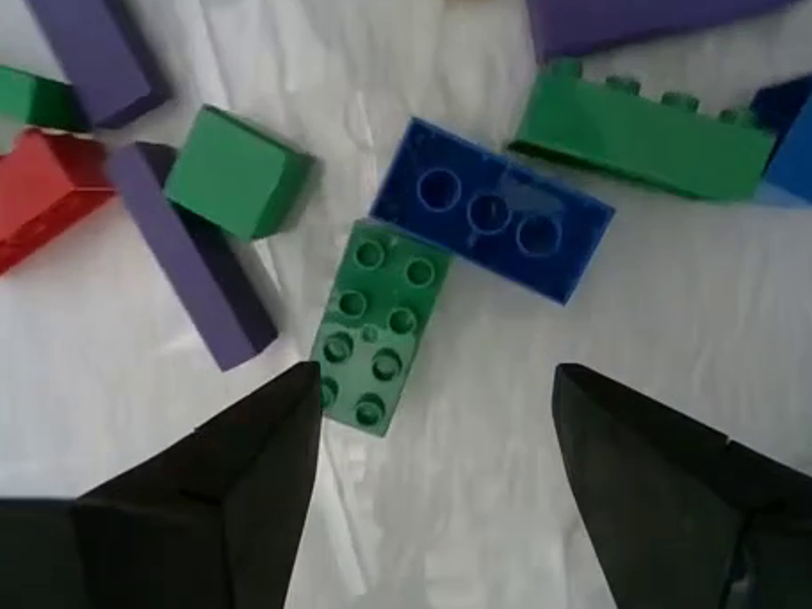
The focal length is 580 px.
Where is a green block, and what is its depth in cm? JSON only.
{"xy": [376, 324], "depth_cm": 17.9}
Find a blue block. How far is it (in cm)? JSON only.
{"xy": [494, 209], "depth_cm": 16.9}
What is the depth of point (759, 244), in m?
0.182
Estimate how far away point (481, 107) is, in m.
0.184
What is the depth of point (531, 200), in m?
0.167
